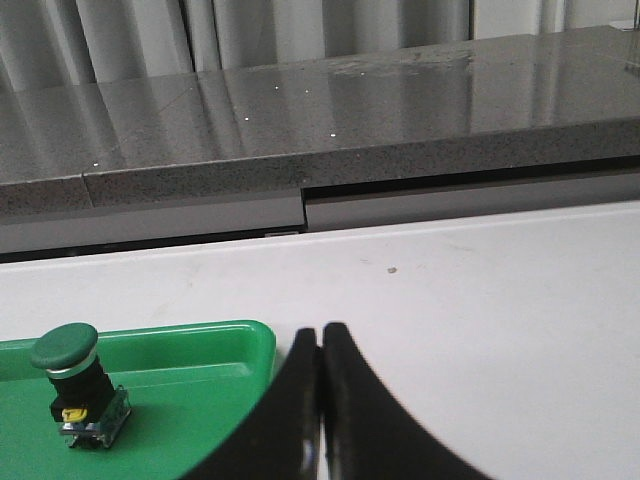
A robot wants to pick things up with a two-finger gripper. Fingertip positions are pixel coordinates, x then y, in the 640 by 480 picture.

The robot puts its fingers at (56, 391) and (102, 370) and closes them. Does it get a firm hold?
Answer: No

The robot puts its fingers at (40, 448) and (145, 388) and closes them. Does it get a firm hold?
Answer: No

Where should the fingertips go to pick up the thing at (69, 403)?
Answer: [[27, 405], [127, 357]]

